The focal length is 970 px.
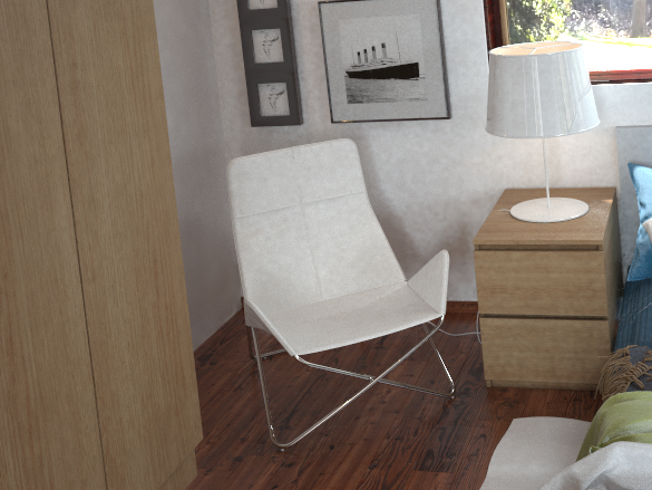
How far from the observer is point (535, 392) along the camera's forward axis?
3.38 m

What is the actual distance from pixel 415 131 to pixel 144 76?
1.61 meters

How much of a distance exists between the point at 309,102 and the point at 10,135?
2070mm

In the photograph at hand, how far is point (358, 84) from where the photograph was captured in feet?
12.8

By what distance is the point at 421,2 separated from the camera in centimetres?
368

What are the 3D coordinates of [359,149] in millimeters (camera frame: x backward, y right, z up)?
(-4018, 134, 384)

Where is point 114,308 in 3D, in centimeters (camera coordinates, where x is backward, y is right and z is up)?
(-247, -50, -14)

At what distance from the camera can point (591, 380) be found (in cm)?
330

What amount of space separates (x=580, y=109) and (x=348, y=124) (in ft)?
3.58

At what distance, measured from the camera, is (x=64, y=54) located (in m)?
2.21

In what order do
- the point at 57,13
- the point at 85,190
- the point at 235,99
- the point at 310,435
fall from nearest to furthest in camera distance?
the point at 57,13, the point at 85,190, the point at 310,435, the point at 235,99

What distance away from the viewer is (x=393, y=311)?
3368mm

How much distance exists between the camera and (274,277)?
140 inches

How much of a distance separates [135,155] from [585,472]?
4.22ft

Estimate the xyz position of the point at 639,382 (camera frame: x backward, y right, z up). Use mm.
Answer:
(-2653, 824, -356)

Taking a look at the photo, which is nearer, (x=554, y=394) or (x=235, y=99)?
(x=554, y=394)

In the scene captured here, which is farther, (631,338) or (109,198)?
(631,338)

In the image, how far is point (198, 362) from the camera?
3969mm

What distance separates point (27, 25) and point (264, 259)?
5.32ft

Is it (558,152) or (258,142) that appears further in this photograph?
(258,142)

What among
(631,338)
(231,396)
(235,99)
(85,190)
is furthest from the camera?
(235,99)

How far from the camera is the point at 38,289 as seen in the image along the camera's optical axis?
220cm

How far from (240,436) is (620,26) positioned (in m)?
2.00
